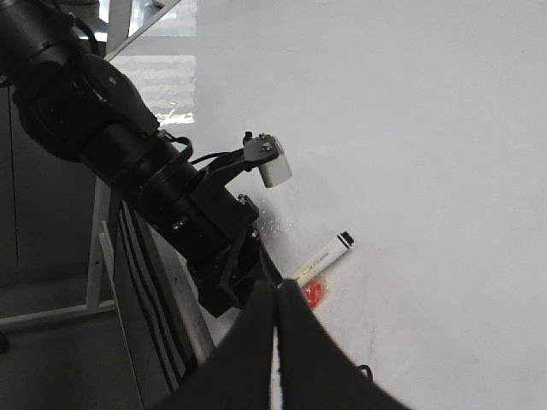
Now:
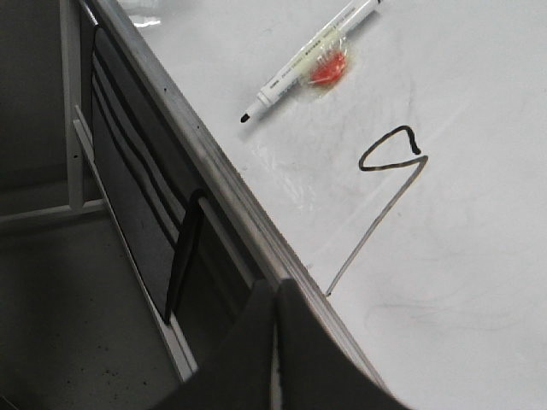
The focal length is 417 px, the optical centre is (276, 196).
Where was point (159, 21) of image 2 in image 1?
hidden
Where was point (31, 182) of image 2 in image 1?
[53, 280]
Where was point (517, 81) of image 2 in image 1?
[455, 345]
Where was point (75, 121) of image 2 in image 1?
[100, 234]
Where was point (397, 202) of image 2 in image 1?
out of view
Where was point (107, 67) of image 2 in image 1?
[133, 215]
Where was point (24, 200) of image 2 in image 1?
[45, 297]
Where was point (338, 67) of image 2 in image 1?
[316, 293]
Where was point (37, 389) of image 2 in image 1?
out of view
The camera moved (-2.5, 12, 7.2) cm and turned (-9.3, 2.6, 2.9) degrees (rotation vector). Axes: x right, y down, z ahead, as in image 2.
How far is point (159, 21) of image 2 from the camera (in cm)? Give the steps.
Same point in image 1: hidden, so can't triangulate
Depth ≈ 43.1 cm
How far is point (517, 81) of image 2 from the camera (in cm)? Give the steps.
Same point in image 1: (455, 345)
Lens distortion: small
Without the rotation = (455, 345) rotated by (9.3, -2.6, -2.9) degrees = (431, 262)
Parallax in y = 262 - 81 = 181 px
Pixels from centre = 262 - 196 = 66 px
Depth = (focal length × move down - pixels from centre × move ahead) / parallax = (417 × 12 - 66 × 7.2) / 181 = (5004 - 475.2) / 181 = 4528.8 / 181 = 25.0 cm
